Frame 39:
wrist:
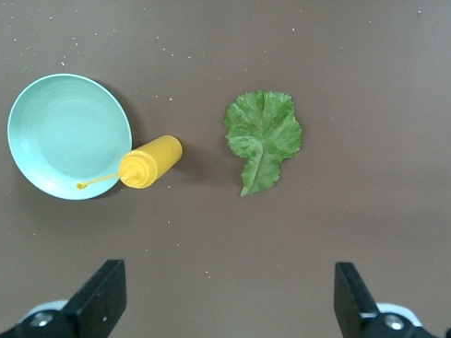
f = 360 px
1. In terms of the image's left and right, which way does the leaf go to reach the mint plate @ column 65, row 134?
Left
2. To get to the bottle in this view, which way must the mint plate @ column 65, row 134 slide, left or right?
Right
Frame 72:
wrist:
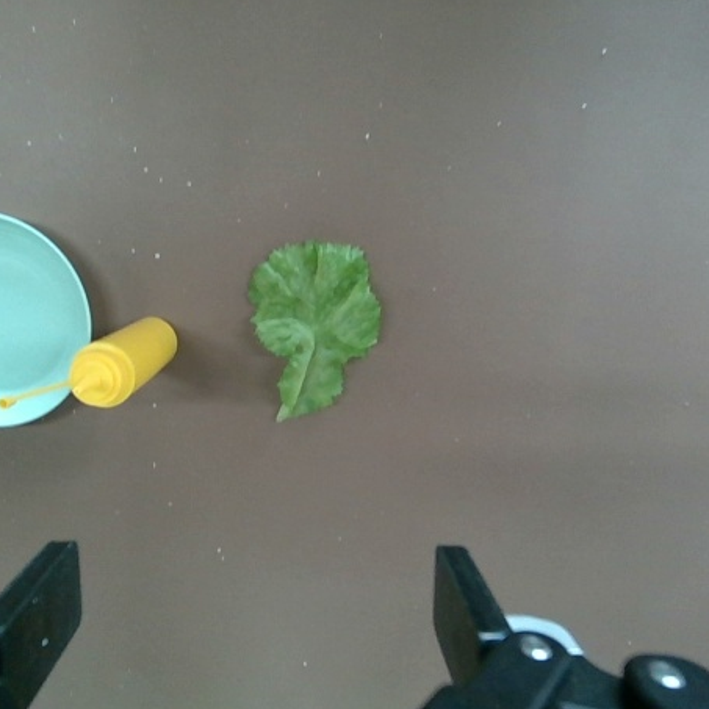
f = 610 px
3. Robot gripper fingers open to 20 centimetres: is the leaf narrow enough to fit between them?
Yes
